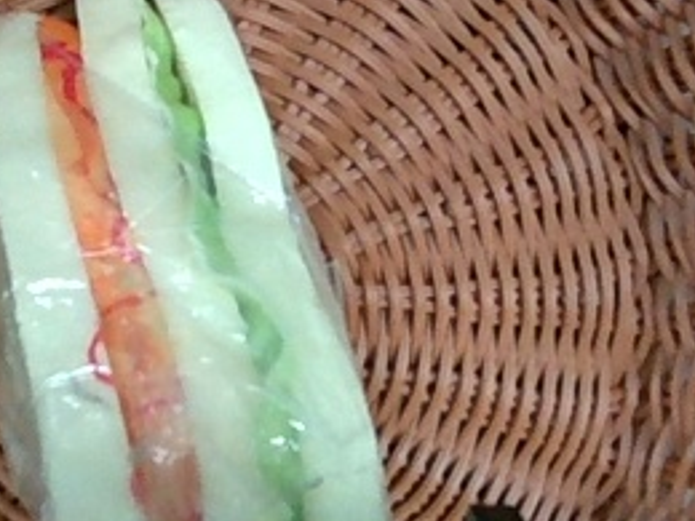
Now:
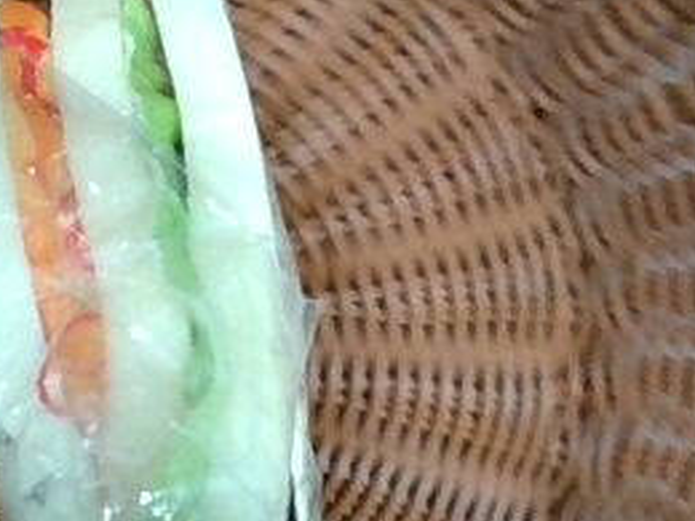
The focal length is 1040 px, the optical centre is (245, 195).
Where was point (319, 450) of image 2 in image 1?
[381, 436]
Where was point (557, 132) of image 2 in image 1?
[640, 148]
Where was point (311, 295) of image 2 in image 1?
[385, 285]
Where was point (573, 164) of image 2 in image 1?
[652, 180]
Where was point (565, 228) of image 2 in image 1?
[637, 242]
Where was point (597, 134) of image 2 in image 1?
[680, 154]
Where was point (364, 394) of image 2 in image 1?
[428, 386]
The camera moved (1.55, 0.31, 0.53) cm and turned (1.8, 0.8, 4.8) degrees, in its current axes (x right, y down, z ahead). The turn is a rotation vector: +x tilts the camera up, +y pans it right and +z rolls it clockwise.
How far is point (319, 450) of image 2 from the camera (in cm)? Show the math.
Same point in image 1: (381, 436)
Lens distortion: small
With the camera's turn undone = (381, 436) rotated by (-1.8, -0.8, -4.8) degrees = (388, 458)
Shift in x = 388 − 319 = 69 px
Pixels from centre = 388 − 245 = 143 px
Depth = (focal length × move right − pixels from centre × move ahead) / shift = (1040 × 1.55 − 143 × 0.53) / 69 = (1612 − 75.79) / 69 = 1536.21 / 69 = 22.3 cm
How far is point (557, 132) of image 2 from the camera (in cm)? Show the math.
Same point in image 1: (640, 148)
Lens distortion: small
With the camera's turn undone = (640, 148) rotated by (-1.8, -0.8, -4.8) degrees = (619, 149)
Shift in x = 619 − 557 = 62 px
Pixels from centre = 619 − 245 = 374 px
Depth = (focal length × move right − pixels from centre × move ahead) / shift = (1040 × 1.55 − 374 × 0.53) / 62 = (1612 − 198.22) / 62 = 1413.78 / 62 = 22.8 cm
